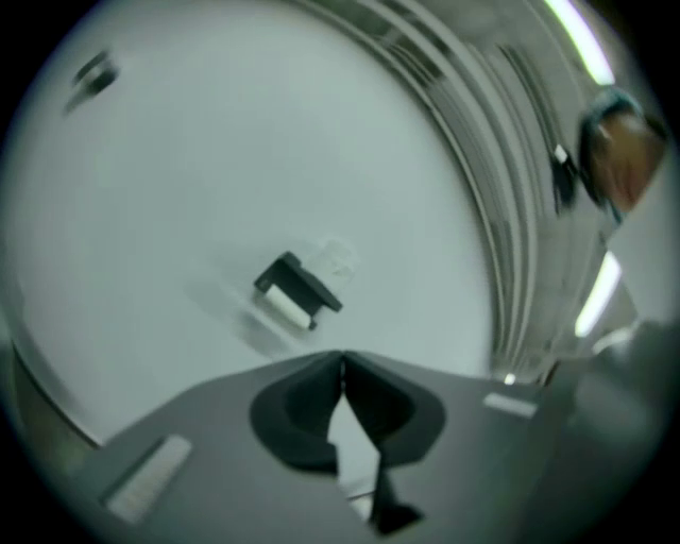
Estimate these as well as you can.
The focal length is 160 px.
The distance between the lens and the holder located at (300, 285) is 15.3 in.
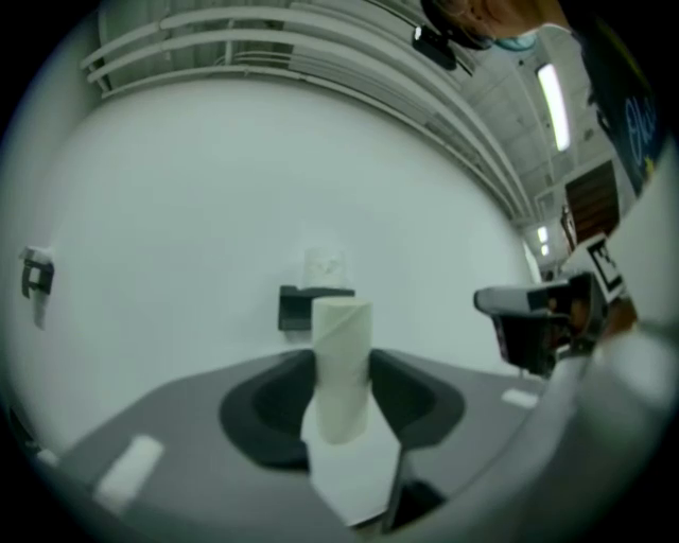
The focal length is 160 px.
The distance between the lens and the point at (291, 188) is 19.2 in.
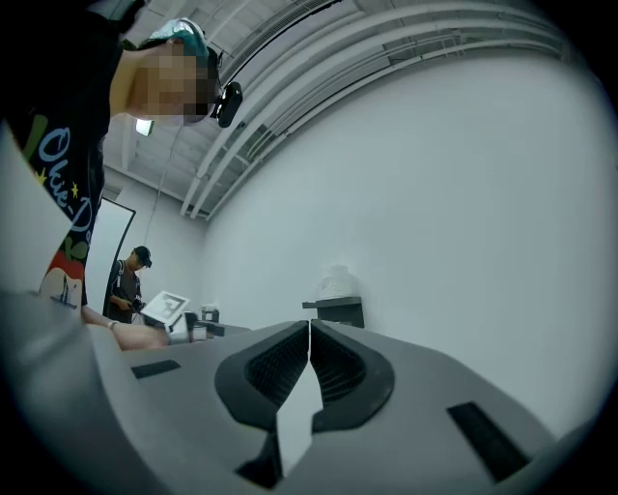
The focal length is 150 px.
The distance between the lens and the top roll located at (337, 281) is 16.2 in.
